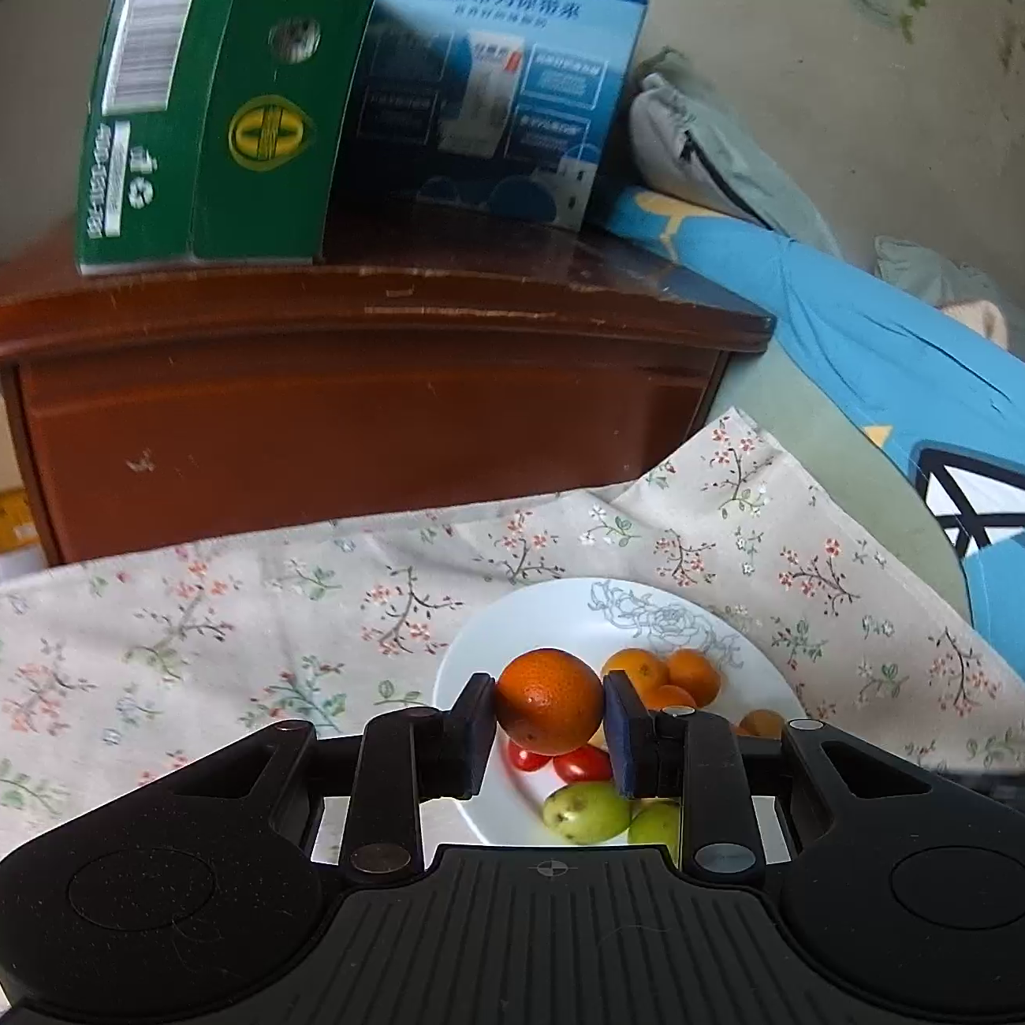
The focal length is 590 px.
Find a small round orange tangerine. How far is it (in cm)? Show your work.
Position in the image: (550, 698)
Opposite edges: (502, 672), (594, 731)
Apparent size = √((594 - 502)² + (731 - 672)²) = 109 px
True size ≈ 2.8 cm
Distance = focal length × true size / apparent size = 590 × 2.8 / 109 = 15.2 cm
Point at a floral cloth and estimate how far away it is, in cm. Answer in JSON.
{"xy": [72, 684], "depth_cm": 21.1}
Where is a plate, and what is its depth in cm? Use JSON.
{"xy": [585, 617], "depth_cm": 33.3}
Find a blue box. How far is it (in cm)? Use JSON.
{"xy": [480, 105], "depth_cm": 39.5}
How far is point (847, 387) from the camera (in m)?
0.343
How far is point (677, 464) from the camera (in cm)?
41.4
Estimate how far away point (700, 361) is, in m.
0.395
